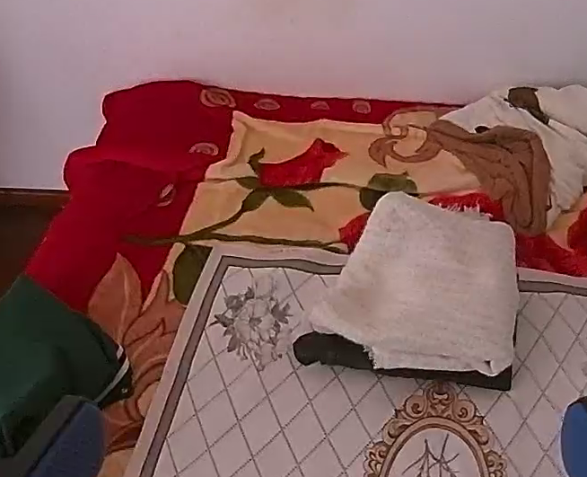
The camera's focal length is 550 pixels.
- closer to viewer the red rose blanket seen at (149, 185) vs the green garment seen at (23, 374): The green garment.
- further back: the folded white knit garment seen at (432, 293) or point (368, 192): Point (368, 192).
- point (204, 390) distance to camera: 80.3 cm.
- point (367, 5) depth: 117.1 cm.
